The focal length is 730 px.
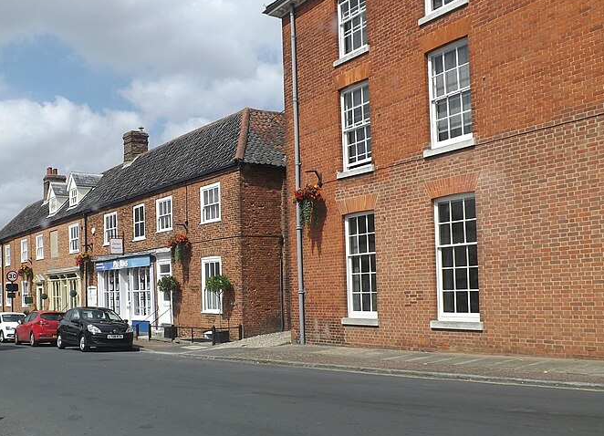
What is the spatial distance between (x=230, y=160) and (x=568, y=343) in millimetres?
14415

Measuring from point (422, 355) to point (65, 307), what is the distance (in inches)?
1157

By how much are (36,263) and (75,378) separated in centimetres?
3327

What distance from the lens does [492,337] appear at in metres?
15.1

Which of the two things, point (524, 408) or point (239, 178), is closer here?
point (524, 408)

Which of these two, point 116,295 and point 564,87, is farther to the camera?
point 116,295

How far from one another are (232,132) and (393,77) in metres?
10.9

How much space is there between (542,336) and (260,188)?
1313cm

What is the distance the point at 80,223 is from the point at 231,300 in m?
16.4

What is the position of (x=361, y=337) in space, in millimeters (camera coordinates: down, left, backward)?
(3000, -1504, -18446)

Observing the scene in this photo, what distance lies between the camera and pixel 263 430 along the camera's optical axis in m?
8.23

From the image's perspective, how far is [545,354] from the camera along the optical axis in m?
14.1

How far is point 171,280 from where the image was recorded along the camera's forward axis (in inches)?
1092

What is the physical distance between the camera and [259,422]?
8687 mm

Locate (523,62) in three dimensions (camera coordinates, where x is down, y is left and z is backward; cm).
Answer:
(-310, -440, -1456)

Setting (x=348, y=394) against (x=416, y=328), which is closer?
(x=348, y=394)

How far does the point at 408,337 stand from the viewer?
56.0 ft

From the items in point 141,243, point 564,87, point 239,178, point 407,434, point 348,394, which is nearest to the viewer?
point 407,434

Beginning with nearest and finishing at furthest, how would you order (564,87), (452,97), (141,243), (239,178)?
(564,87) → (452,97) → (239,178) → (141,243)

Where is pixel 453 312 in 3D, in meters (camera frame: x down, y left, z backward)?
(2.09, -3.37, -16.27)

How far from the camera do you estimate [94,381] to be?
13.6m

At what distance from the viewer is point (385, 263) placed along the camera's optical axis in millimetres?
17791

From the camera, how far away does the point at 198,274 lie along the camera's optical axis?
2674cm
